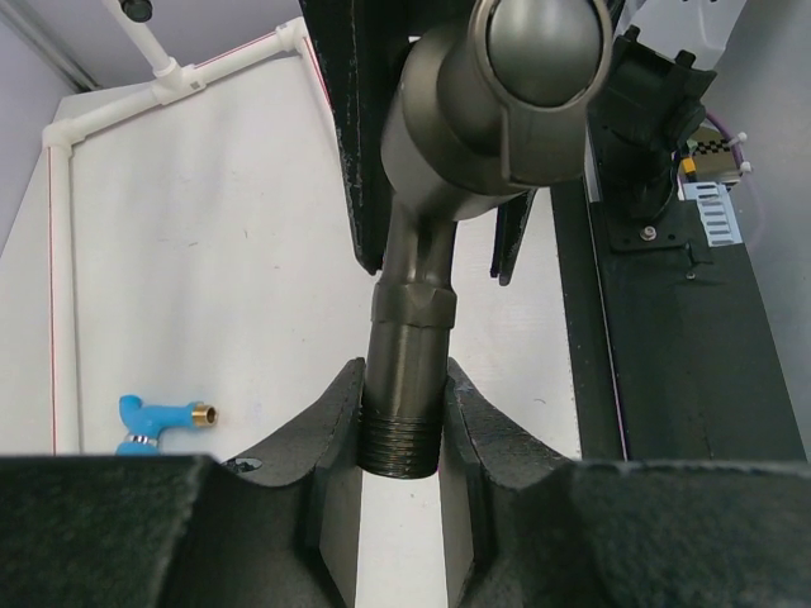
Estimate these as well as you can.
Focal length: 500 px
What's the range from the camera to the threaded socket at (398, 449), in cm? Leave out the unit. 11.6
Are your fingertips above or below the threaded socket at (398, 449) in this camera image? above
